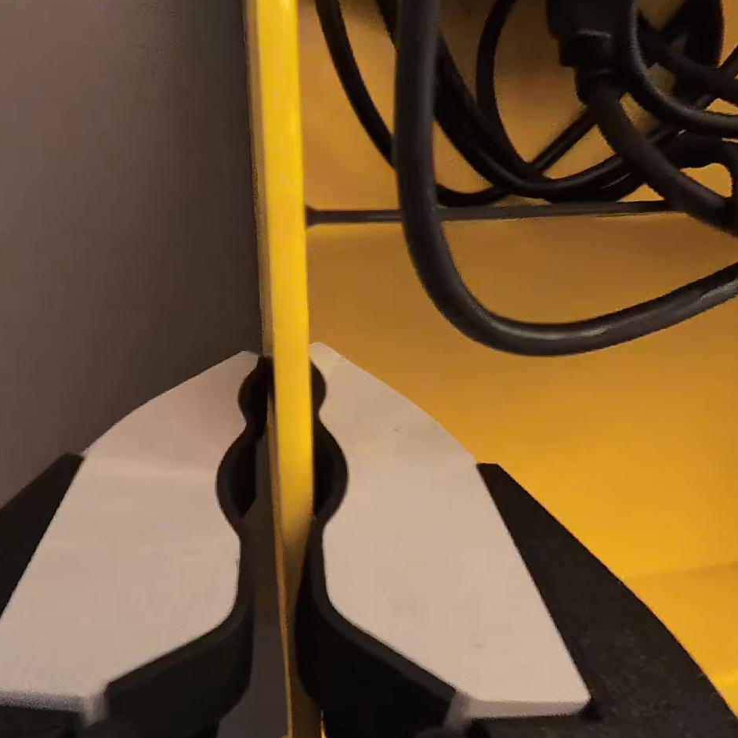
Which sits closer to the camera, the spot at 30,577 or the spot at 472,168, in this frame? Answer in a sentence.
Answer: Looking at the spot at 30,577 and the spot at 472,168, the camera sits closer to the spot at 30,577.
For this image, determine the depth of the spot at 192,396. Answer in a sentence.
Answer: From the viewpoint of this photo, the spot at 192,396 is 106 mm away.
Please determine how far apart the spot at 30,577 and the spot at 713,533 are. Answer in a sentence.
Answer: The real-world distance between the spot at 30,577 and the spot at 713,533 is approximately 244 mm.
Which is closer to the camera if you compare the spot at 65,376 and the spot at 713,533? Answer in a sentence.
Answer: Measured from the camera, the closer of the spot at 65,376 and the spot at 713,533 is the spot at 65,376.
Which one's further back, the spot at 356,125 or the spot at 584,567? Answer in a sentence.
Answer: Of the spot at 356,125 and the spot at 584,567, the one with the larger depth is the spot at 356,125.
